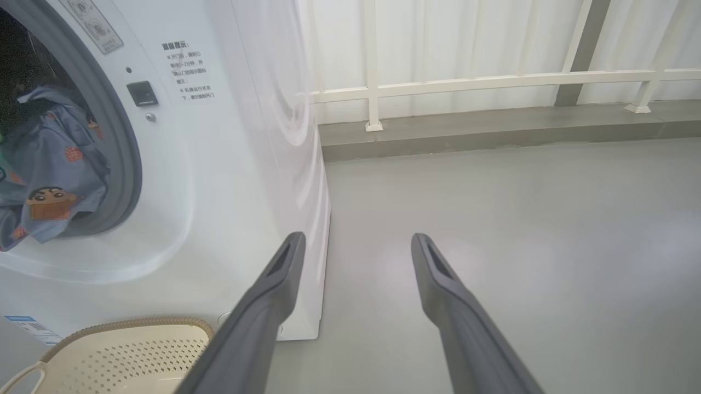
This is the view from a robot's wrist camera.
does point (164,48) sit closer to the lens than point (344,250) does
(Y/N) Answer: Y.
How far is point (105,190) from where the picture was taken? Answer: About 0.354 m.
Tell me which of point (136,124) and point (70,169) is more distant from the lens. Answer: Point (70,169) is farther.
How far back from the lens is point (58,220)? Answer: The camera is 0.325 m from point (58,220).
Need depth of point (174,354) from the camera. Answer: That's 0.466 m.
